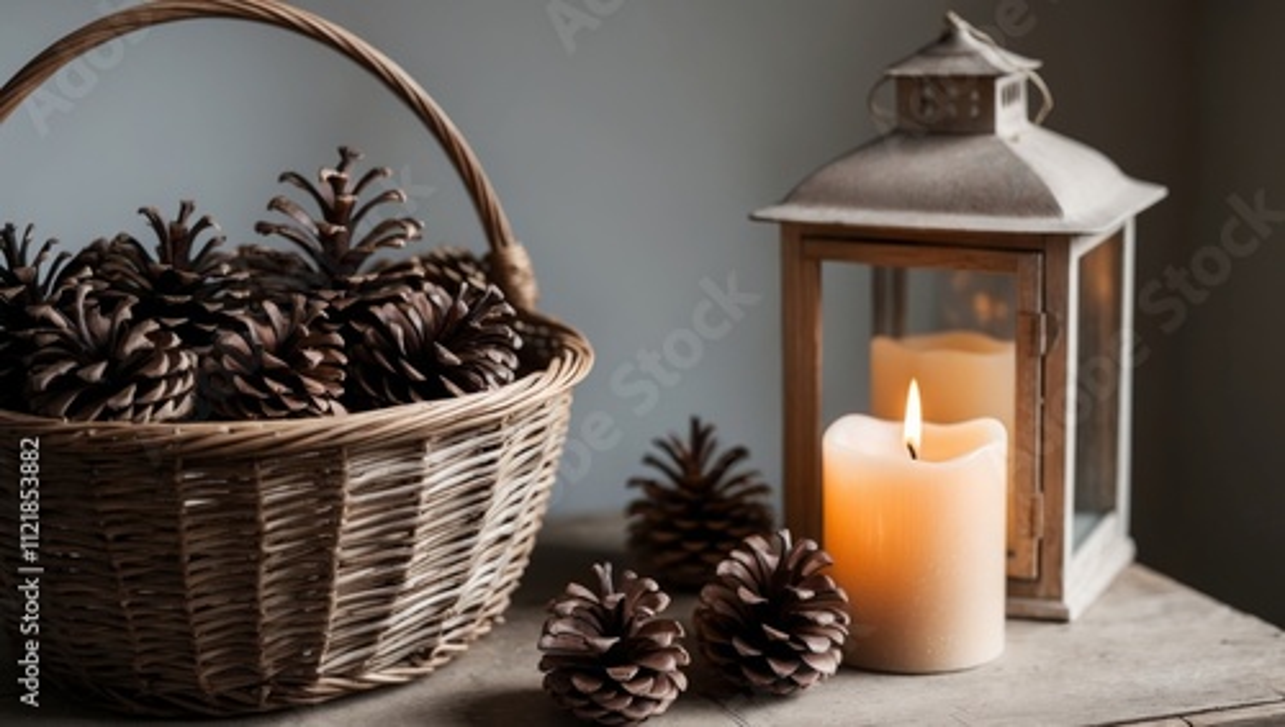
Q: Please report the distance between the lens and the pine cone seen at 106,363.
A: 104.4 centimetres
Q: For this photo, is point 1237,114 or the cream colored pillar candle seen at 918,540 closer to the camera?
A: The cream colored pillar candle seen at 918,540
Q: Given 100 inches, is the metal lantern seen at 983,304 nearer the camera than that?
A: Yes
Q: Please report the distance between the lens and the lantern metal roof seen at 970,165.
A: 119.0 centimetres
